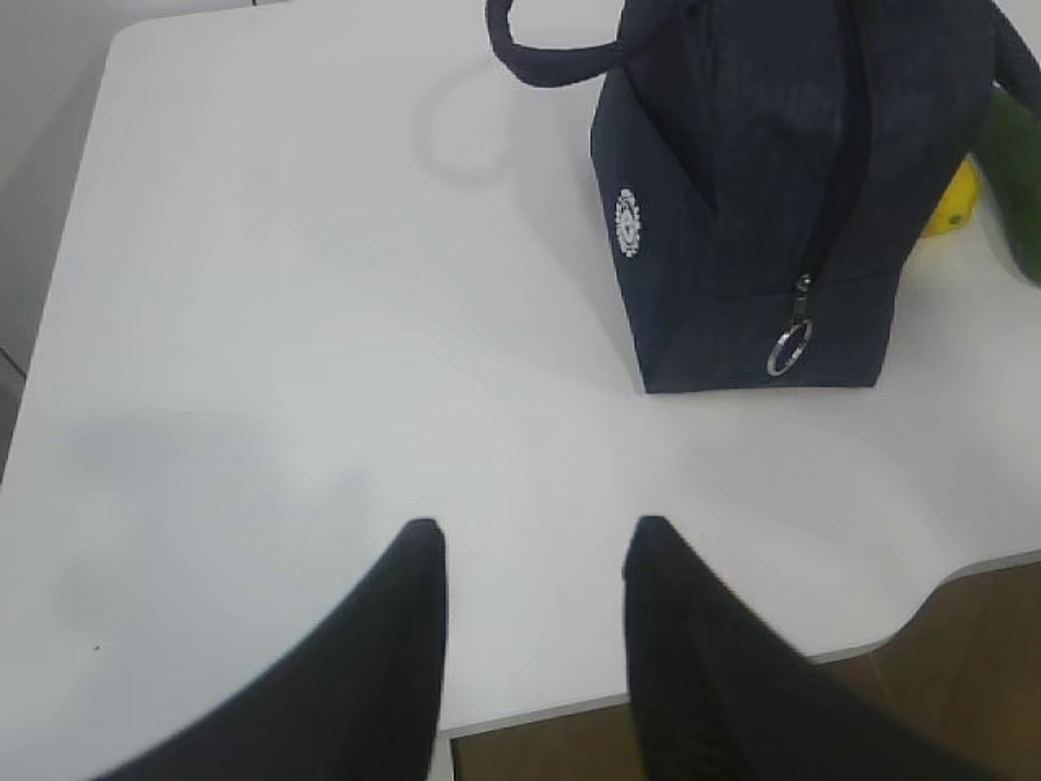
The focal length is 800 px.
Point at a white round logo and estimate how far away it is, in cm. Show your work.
Position in the image: (627, 212)
Edges: (627, 189), (627, 257)
Span in the image = 257 - 189 = 68 px
Real span ≈ 3.4 cm
Distance = focal length * real span / span in the image = 800 * 3.4 / 68 = 40.0 cm
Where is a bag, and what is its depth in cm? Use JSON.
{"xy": [783, 142], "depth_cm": 29.6}
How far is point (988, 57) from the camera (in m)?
0.297
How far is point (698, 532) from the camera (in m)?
0.375
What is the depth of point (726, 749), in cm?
6.7
